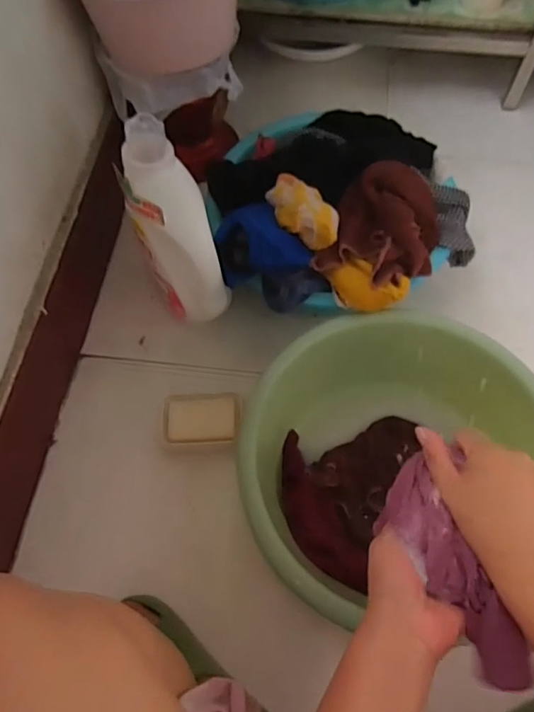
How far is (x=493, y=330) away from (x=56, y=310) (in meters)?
0.65

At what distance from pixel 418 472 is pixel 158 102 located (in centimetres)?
67.2

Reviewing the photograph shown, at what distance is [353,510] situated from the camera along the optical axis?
2.152 feet

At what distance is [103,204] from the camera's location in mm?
819

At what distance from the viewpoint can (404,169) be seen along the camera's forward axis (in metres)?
0.64

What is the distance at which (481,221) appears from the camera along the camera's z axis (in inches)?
36.30

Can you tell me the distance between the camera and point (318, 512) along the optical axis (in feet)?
2.09

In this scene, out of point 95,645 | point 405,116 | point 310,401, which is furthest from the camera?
point 405,116

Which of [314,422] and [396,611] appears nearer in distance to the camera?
[396,611]

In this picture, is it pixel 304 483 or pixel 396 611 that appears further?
pixel 304 483

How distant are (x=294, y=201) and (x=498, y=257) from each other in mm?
442

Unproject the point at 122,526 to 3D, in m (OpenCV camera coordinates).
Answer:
(-0.200, 0.236, 0.697)

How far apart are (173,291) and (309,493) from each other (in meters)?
0.33

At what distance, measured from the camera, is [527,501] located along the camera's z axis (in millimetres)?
377

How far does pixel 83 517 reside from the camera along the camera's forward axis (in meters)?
0.70

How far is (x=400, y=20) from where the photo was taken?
90.4 cm

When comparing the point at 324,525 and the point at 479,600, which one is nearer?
the point at 479,600

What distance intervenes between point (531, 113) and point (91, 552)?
109.2 cm

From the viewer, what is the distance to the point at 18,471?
2.157 ft

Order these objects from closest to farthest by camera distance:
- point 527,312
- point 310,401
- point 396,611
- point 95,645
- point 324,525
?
point 95,645 → point 396,611 → point 324,525 → point 310,401 → point 527,312

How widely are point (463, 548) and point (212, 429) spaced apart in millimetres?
398

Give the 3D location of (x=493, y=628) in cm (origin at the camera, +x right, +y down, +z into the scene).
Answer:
(16.1, 19.4, 36.0)

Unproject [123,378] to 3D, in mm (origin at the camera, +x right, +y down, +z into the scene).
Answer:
(-219, 34, 775)
